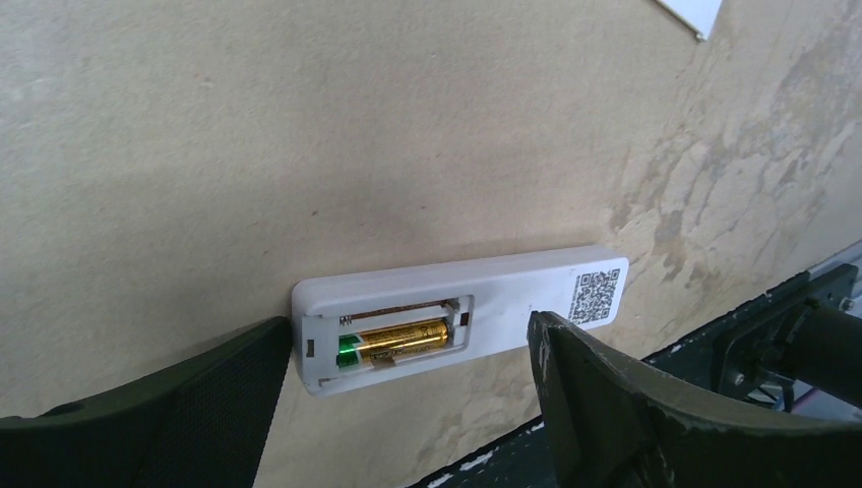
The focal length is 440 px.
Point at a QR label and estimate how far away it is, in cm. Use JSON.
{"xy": [597, 284], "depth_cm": 19.2}
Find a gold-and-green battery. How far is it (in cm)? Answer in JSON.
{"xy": [414, 338], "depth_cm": 15.2}
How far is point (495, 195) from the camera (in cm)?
17.7
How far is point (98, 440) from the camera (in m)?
0.064
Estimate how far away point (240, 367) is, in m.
0.111
